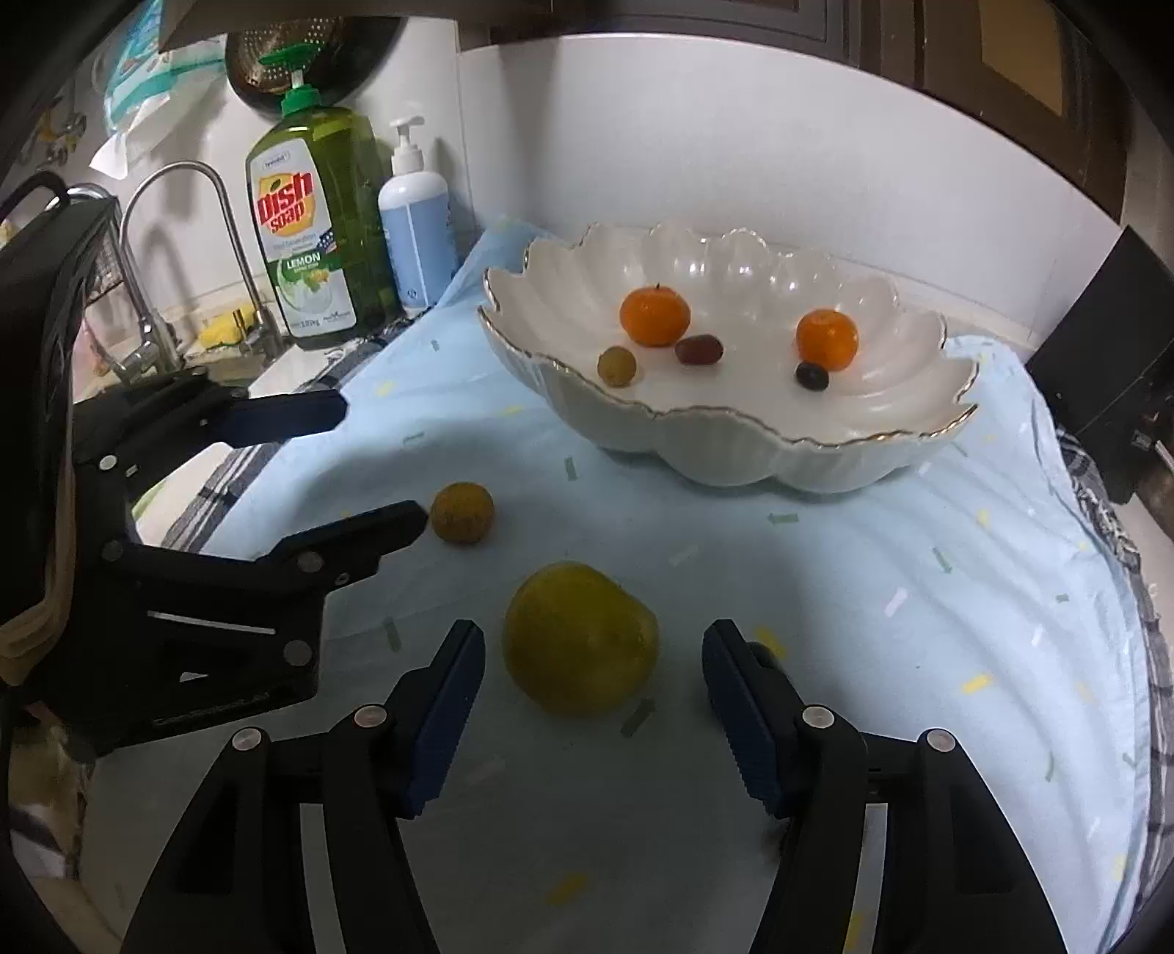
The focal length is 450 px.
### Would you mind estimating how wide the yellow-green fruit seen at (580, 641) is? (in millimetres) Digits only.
44

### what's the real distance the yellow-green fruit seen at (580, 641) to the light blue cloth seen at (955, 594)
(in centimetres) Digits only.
17.6

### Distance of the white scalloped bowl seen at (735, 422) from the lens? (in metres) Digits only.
0.130

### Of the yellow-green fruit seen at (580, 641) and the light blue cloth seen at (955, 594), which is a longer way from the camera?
light blue cloth

